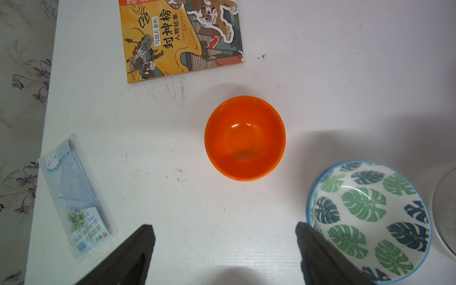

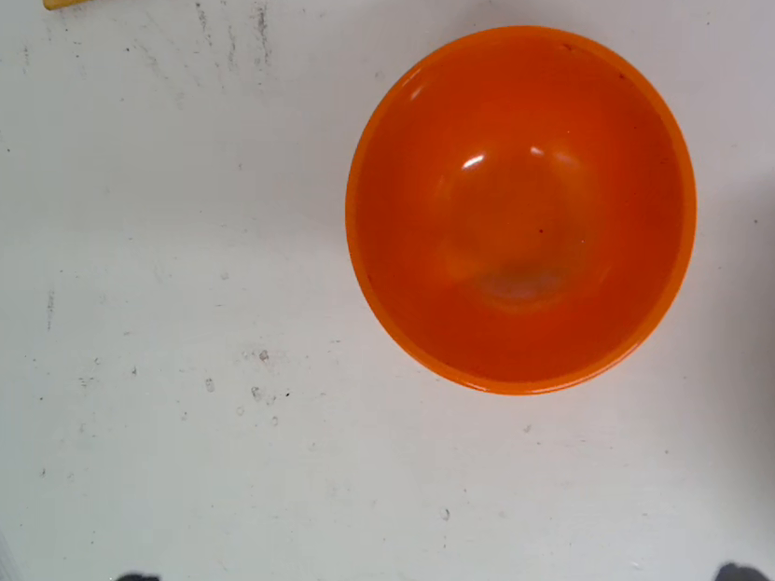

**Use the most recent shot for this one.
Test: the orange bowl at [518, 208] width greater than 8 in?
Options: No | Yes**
No

